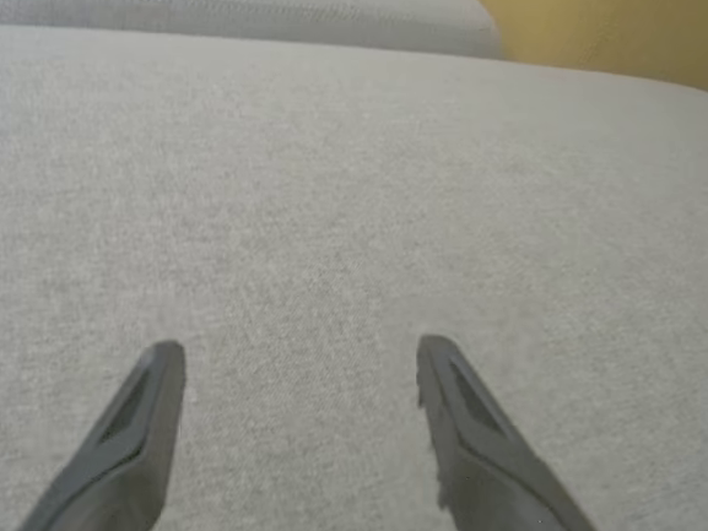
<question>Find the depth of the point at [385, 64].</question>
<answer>376 mm</answer>
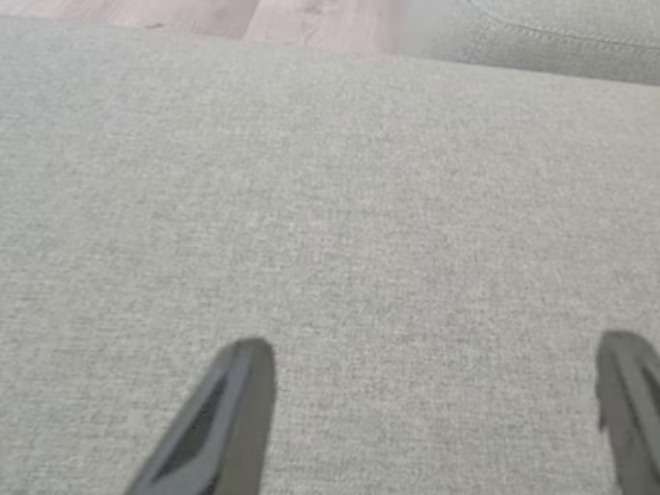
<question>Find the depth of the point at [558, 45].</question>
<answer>668 mm</answer>
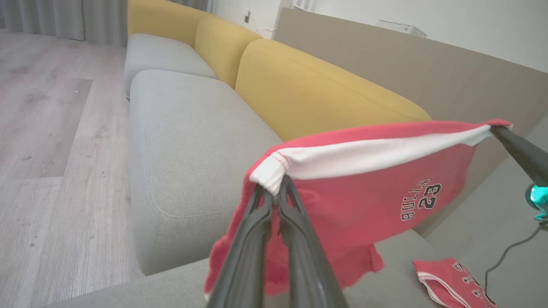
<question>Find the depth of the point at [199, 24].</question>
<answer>2120 mm</answer>
